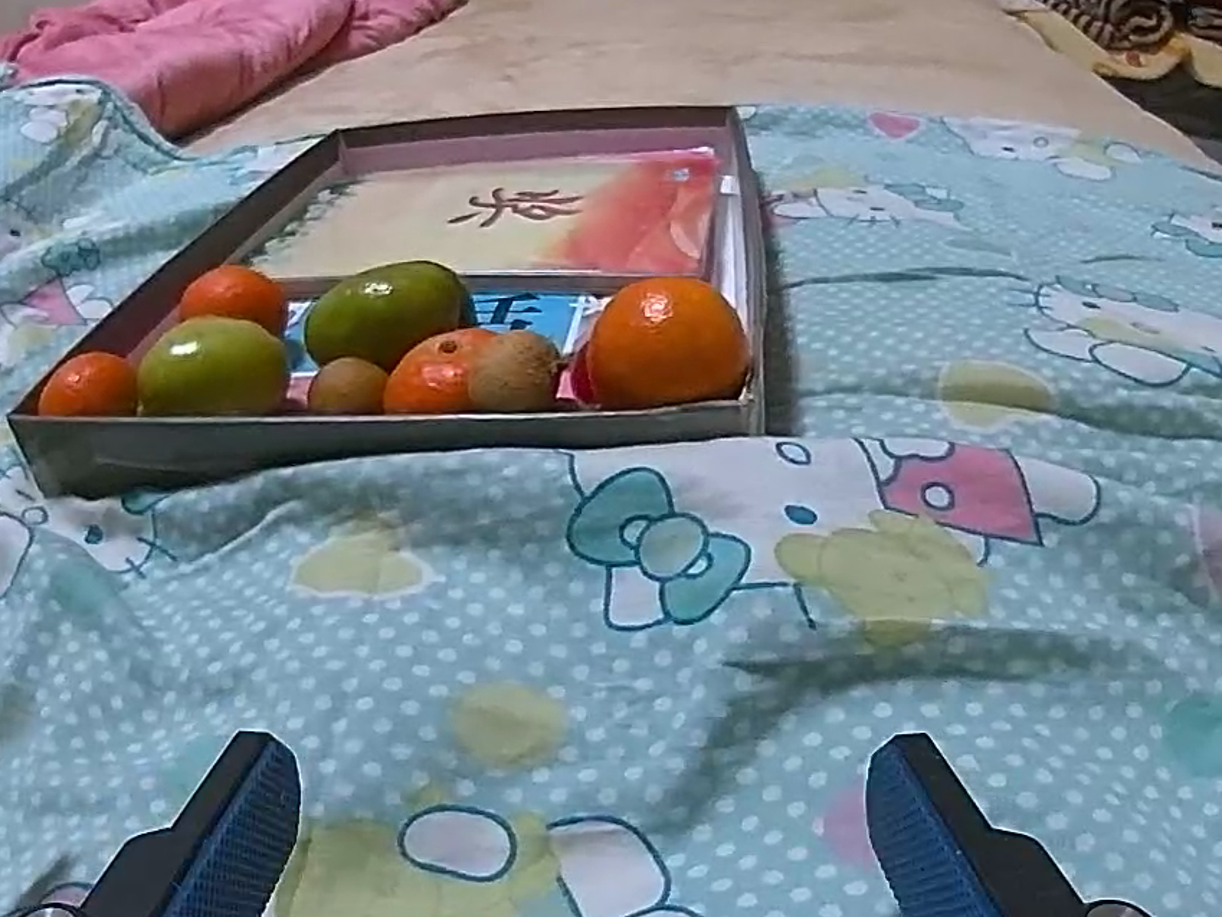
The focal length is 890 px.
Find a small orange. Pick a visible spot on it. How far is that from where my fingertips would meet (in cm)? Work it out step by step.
Where the fingertips would meet: pixel (599, 754), depth ~ 12.9 cm
Small orange: pixel (667, 339), depth ~ 19.9 cm
Forward = object depth - fingertip depth = 19.9 - 12.9 = 7.0 cm
Right of the fingertips ~ 1.6 cm
Down from the fingertips ~ -7.5 cm
Distance = sqrt(forward**2 + right**2 + down**2) = sqrt(7.0**2 + 1.6**2 + (-7.5)**2) = 10.4 cm
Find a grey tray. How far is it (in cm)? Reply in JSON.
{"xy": [91, 455], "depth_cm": 23.2}
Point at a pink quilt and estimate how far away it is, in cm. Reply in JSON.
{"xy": [195, 39], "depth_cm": 67.1}
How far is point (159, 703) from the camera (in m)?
0.18
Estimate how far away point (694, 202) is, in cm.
36.7
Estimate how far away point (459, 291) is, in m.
0.27
